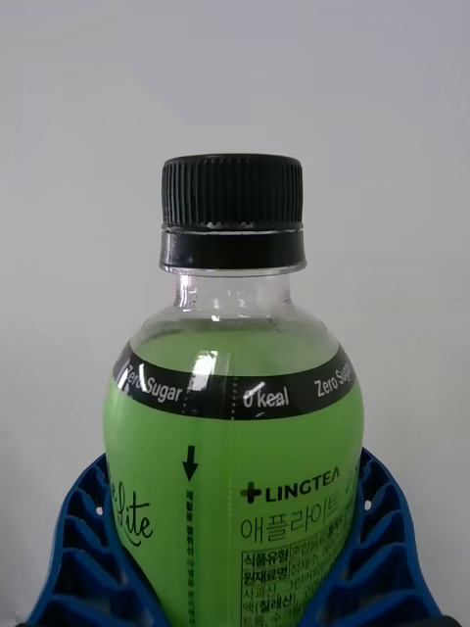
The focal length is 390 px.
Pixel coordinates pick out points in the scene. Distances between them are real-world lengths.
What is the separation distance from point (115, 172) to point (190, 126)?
6.2cm

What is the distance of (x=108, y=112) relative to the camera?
271mm

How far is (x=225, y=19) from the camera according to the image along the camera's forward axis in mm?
252

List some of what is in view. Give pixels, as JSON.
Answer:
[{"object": "black cap", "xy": [232, 211]}]

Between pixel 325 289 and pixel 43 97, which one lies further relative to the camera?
pixel 43 97

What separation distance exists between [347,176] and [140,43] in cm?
17.3

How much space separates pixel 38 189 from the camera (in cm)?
28.4

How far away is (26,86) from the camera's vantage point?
0.932 ft

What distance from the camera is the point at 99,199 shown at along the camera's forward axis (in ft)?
0.898

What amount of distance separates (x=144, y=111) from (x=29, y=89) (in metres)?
0.095

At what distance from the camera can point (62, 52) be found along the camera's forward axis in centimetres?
27.7

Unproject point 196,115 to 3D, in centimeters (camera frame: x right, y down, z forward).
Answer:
(-2.5, -13.5, 25.8)

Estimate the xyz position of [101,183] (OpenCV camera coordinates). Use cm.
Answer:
(-9.5, -9.3, 27.3)

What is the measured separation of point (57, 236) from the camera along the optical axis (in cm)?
27.9

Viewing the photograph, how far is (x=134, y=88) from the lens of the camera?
26.7 cm

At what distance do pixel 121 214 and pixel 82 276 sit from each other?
5.3 centimetres
